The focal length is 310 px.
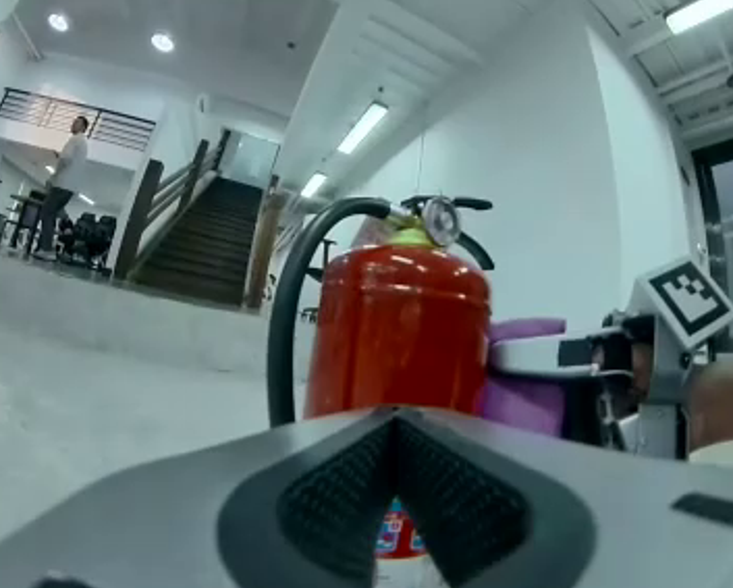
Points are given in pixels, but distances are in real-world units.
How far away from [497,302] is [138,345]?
6.356ft

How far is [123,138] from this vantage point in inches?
221.10

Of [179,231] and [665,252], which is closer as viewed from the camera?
[665,252]

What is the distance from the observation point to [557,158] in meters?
1.50

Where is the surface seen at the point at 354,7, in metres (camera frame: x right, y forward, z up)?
(-0.146, 1.801, 2.154)

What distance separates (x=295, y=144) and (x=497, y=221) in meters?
3.69

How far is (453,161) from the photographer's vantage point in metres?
2.46

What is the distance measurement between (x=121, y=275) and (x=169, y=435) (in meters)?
2.81

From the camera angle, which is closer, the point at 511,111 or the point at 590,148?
the point at 590,148

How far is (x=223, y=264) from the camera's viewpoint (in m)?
3.75

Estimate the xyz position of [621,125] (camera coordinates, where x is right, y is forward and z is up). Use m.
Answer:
(1.452, 1.282, 0.931)

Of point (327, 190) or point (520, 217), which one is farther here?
point (327, 190)

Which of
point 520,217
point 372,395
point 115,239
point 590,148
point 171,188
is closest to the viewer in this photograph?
point 372,395

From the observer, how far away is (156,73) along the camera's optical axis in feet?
18.91

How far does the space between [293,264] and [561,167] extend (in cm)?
185.7

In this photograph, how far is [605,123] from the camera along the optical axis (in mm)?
1215

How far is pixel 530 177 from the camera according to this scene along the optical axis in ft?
5.51

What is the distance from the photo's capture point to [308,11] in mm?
4259

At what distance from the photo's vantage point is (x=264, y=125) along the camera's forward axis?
23.775ft

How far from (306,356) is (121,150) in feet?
24.11

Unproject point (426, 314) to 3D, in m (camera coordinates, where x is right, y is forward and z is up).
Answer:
(0.034, 0.176, -0.012)

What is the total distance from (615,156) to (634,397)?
5.430 ft

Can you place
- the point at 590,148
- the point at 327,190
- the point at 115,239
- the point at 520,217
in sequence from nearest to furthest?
the point at 590,148 → the point at 520,217 → the point at 115,239 → the point at 327,190
